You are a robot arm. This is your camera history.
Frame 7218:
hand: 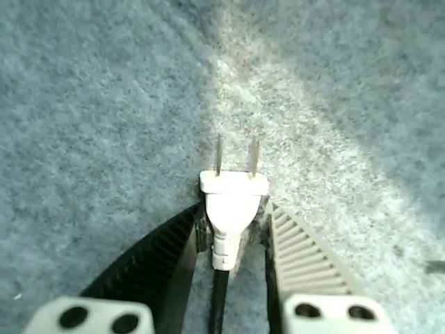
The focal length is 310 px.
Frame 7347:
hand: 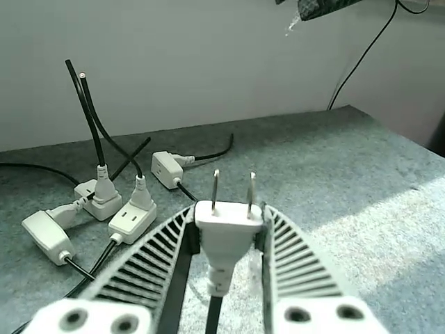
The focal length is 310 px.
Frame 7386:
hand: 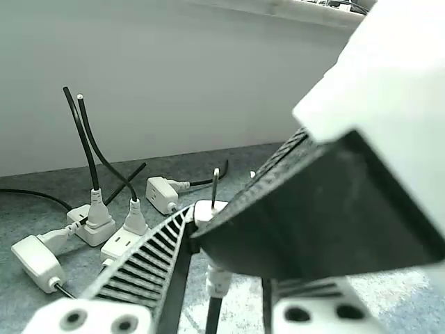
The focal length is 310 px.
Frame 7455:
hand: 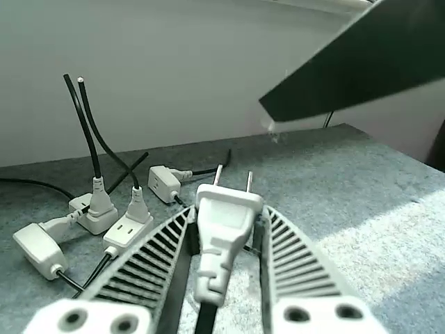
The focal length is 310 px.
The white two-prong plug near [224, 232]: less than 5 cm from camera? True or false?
false
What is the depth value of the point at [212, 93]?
about 50.6 cm
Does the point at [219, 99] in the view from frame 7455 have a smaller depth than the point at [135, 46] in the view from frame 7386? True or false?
false
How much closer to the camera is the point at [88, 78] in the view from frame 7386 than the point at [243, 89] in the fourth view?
13.4 cm
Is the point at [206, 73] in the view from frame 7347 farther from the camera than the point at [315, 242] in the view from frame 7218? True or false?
true
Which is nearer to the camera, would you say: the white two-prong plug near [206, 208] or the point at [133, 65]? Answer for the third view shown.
the white two-prong plug near [206, 208]
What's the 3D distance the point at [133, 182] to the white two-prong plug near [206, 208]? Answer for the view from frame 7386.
about 33.6 cm
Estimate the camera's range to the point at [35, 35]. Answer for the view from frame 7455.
about 34.8 cm
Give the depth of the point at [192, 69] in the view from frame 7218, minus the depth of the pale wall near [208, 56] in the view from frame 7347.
-36.9 cm
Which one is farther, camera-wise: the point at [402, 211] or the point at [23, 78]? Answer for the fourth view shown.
the point at [402, 211]
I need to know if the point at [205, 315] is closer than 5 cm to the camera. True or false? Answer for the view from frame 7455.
false
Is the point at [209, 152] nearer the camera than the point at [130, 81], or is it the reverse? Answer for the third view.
the point at [130, 81]
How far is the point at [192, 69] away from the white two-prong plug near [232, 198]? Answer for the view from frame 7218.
about 4.8 cm
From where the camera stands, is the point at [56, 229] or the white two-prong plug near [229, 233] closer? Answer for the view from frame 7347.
the white two-prong plug near [229, 233]
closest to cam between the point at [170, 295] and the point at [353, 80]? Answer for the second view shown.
the point at [170, 295]
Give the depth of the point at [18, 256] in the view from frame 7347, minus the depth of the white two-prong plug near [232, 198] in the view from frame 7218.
16.0 cm
